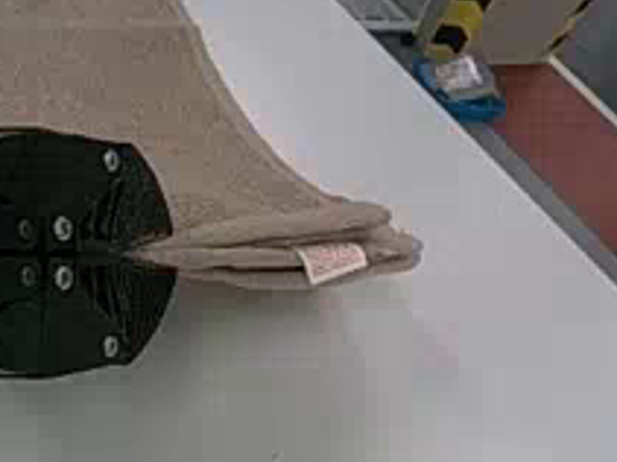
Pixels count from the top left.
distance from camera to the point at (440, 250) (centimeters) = 35.6
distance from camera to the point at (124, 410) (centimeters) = 23.2
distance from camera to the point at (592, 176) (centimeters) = 226.8
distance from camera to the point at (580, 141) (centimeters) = 243.2
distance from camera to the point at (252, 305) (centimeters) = 28.3
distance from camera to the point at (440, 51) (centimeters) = 238.2
